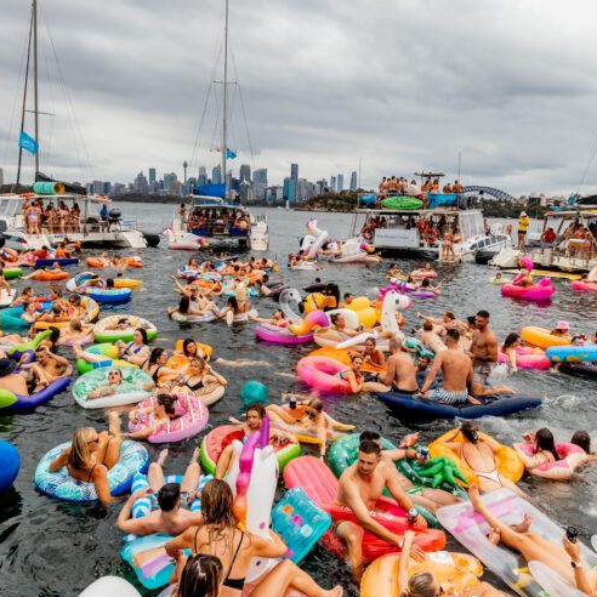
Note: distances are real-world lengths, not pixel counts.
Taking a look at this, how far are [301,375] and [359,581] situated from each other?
597 centimetres

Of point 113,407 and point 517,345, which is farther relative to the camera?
point 517,345

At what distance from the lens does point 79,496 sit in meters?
6.50

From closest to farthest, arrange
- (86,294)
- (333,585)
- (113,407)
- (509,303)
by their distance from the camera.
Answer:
(333,585) < (113,407) < (86,294) < (509,303)

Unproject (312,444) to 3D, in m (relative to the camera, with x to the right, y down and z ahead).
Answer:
(0.22, 2.40, 8.46)

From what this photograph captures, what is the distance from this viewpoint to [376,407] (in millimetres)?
10161

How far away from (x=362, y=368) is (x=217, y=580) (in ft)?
27.7

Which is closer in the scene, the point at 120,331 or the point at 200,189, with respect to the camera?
the point at 120,331

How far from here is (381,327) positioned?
44.9 feet

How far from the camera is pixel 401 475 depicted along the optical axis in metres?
7.22

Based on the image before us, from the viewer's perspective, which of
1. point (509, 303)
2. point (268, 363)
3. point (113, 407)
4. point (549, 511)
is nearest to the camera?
point (549, 511)

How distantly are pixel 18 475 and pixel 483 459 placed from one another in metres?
6.55

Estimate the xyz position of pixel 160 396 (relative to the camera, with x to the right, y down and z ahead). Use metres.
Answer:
(-2.26, 1.61, 8.42)

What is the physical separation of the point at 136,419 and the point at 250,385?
1.98 metres

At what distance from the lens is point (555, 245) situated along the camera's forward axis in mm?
30371

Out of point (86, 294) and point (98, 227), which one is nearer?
point (86, 294)

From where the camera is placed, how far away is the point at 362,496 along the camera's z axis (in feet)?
19.4

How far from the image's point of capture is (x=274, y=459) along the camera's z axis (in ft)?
17.1

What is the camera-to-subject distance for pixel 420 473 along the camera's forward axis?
286 inches

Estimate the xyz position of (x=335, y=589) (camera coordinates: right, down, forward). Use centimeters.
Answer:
(35, 279, 496)

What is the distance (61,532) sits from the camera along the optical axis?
6037 mm

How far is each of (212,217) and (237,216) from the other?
190cm

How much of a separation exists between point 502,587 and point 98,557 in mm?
4348
